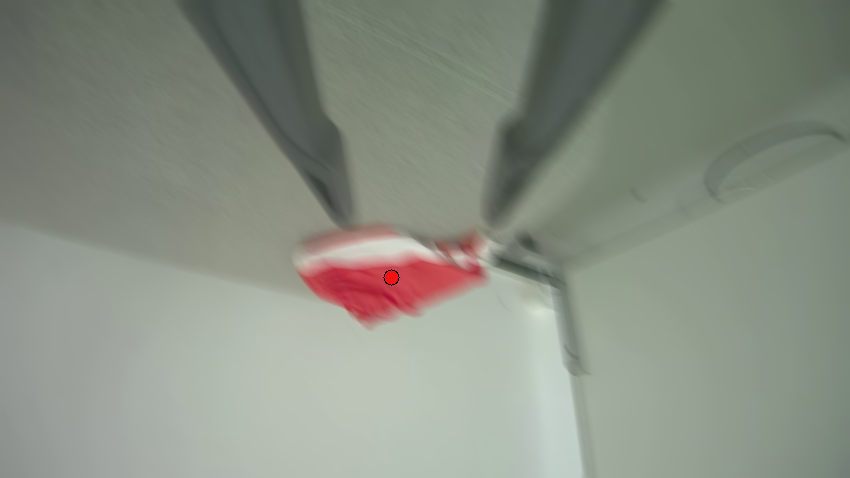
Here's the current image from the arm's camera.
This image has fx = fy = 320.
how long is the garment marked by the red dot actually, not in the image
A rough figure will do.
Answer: around 0.23 meters
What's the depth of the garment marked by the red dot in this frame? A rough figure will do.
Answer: around 0.39 meters
